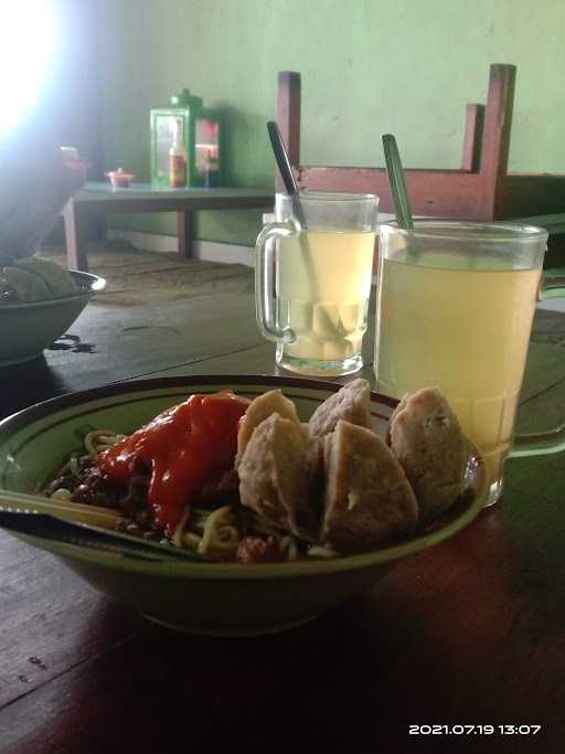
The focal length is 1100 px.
Depth estimate for the spot at pixel [199, 409], please. In centimetres, please. Leave out the unit.

63.5

Compare the depth of the metal spoon at [298, 218] and the spot at pixel [502, 639]; which is closer to the camera?

spot at pixel [502, 639]

How far is it from the clear drinking glass at [317, 279] over to the metal spoon at [298, 218], in centimetres? Leave out the unit.

5.3

How far is the spot at pixel [443, 426] located from the spot at pixel [224, 452], in centimetres? Leave out the unit.

12.9

How much distance separates the camera from the clear drinking glass at [317, 279], in centimetres? Leave out the unit.

91.1

Camera distance of the spot at pixel [224, 452], in centimetres? Leave out the unit.

62.9

Report the depth value at the spot at pixel [443, 426]. In centimetres, please. Leave out the unit.

58.2

So how far is the spot at pixel [199, 409] from the spot at pixel [502, 639], in centimetres? Leave out the unit.

21.1

